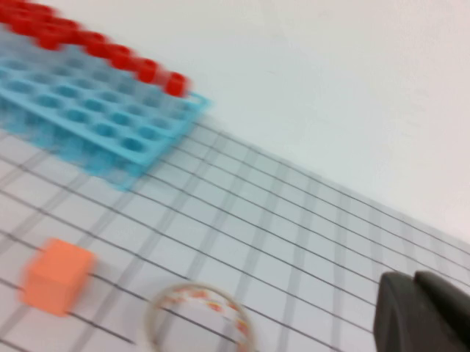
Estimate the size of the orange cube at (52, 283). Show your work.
Physical size ≈ 5.2 cm
Opposite edges: (41, 310), (70, 243)
Apparent size = √((70 − 41)² + (310 − 243)²) = 73 px
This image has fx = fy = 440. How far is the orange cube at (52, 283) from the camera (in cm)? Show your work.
Distance from the camera = focal length × physical size ÷ apparent size = 440 × 5.2 ÷ 73 = 31.3 cm
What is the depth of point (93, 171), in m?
0.468
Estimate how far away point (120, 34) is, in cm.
64.8
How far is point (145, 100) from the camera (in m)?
0.519
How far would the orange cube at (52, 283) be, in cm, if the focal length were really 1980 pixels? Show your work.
Distance from the camera = focal length × physical size ÷ apparent size = 1980 × 5.2 ÷ 73 = 141.0 cm
